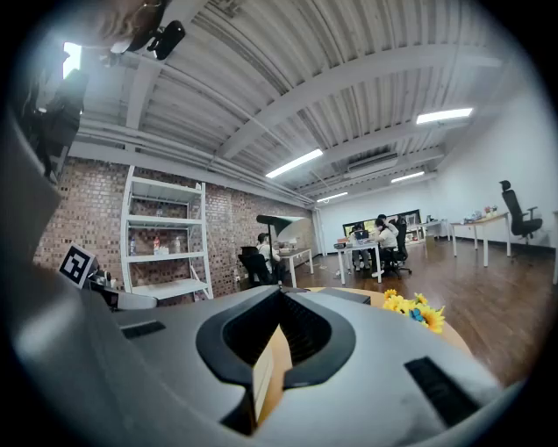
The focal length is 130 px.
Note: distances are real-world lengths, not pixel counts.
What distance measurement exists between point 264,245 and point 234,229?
842 millimetres

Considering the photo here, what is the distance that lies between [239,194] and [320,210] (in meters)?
4.024

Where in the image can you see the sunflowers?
[411,307]

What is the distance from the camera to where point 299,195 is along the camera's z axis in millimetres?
4834

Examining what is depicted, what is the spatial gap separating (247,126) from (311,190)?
337.2 cm

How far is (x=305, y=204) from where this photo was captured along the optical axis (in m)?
5.940

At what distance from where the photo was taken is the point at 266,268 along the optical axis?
2.194 metres

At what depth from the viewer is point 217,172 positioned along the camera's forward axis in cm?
275.1

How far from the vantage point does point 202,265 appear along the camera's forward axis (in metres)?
2.138

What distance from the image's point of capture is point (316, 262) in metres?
4.943

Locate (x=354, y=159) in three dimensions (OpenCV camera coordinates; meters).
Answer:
(2.111, -1.799, 3.210)

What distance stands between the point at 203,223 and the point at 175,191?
1.970ft

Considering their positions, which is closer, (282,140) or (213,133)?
(213,133)

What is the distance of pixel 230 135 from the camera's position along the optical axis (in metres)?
2.107

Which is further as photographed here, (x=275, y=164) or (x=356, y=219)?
(x=356, y=219)

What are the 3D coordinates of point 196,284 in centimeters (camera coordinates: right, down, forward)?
(-111.2, 82.9, 152.3)

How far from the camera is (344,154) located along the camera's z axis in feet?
8.778

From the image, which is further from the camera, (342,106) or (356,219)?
(356,219)
